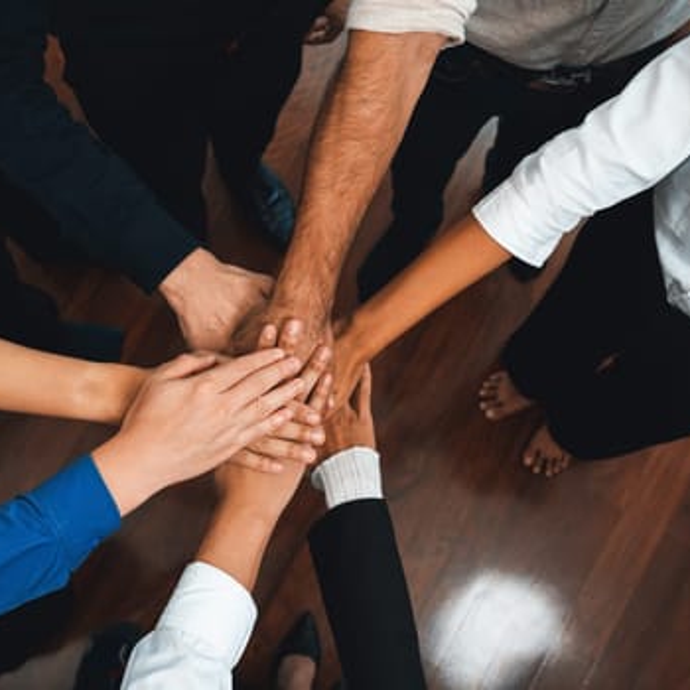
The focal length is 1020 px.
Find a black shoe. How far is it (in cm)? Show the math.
Location: (267, 206)
Opposite edges: (253, 176), (288, 243)
Size in the image = √((288 - 253)² + (243 - 176)²) = 76 px
True size ≈ 13.0 cm
Depth = focal length × true size / size in the image = 1020 × 13.0 / 76 = 174.5 cm
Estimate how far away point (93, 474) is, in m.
1.020
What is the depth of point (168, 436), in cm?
108.5
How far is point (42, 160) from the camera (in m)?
1.116
